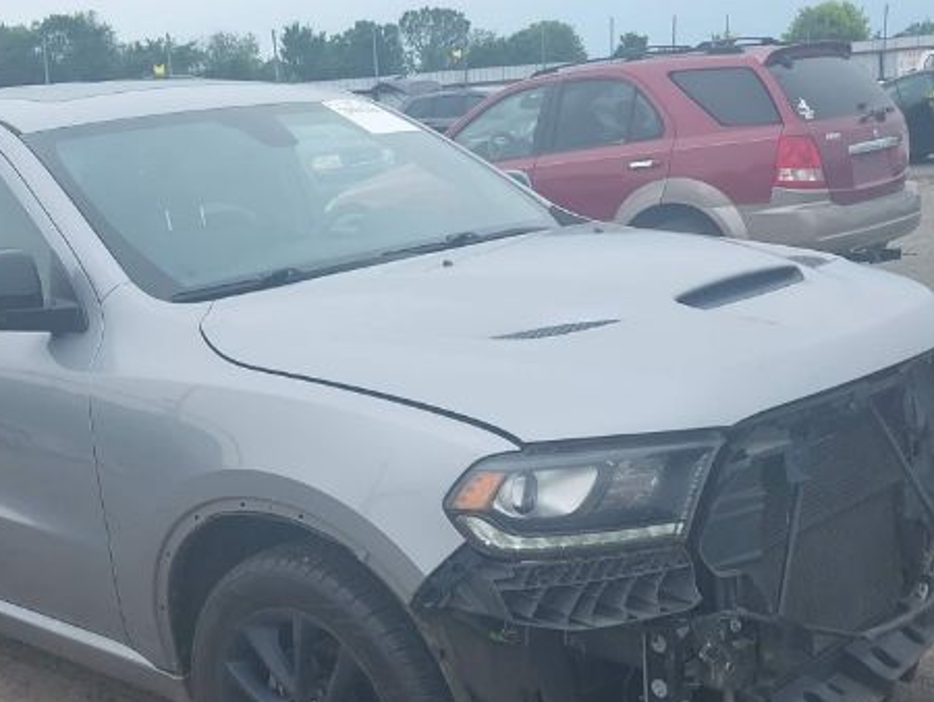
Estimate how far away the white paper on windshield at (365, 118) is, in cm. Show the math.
Edge pixels: (329, 100), (406, 132)
True size: about 27.5 cm
Size in pixels = sqrt((406 - 329)^2 + (132 - 100)^2) = 83 px
Focal length: about 1540 px
Depth = focal length * true size / size in pixels = 1540 * 27.5 / 83 = 510.2 cm
